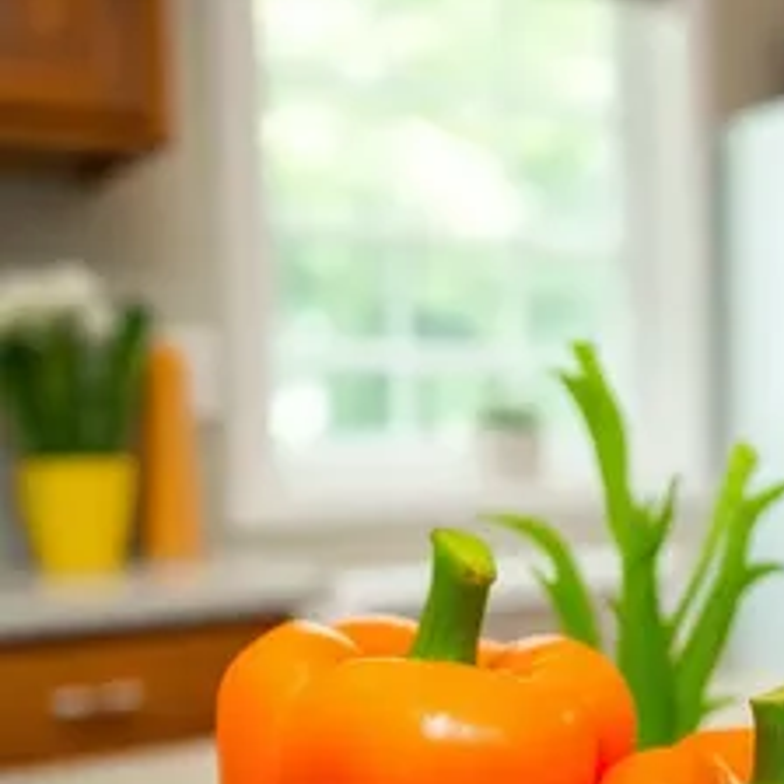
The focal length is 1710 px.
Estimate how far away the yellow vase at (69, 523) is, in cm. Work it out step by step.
Edges: (75, 454), (75, 578)
Real span ≈ 19.3 cm
Span in the image = 578 - 454 = 124 px
Distance from the camera = focal length * real span / span in the image = 1710 * 19.3 / 124 = 266.2 cm
